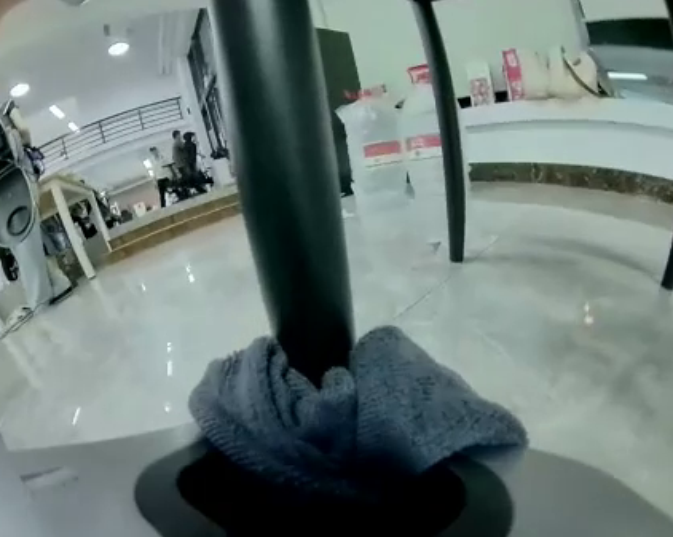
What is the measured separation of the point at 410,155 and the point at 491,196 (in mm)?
396

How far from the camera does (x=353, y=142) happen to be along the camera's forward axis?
110.8cm

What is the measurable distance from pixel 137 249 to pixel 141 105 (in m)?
7.960

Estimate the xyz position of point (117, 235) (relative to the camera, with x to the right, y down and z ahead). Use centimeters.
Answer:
(-193.6, -35.1, 170.2)

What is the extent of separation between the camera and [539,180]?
3.191ft

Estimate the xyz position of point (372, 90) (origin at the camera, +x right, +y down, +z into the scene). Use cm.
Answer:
(17.6, -87.5, 105.1)

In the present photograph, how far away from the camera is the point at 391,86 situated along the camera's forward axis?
1597 mm

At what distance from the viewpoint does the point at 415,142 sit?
961mm

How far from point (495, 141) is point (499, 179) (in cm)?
20.3

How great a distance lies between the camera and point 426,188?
1024mm

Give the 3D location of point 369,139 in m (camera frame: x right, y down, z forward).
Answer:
(0.151, -0.601, 1.064)

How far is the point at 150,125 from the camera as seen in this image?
6.113 m

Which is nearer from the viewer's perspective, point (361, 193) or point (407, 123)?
point (407, 123)

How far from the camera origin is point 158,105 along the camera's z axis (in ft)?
19.900

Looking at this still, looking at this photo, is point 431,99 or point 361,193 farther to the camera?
point 361,193

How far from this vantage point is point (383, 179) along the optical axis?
1153mm

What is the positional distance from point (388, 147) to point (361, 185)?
0.223 meters

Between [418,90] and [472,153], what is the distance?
53.9 centimetres

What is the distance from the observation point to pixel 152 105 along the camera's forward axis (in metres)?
5.961

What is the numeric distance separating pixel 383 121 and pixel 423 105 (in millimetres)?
230
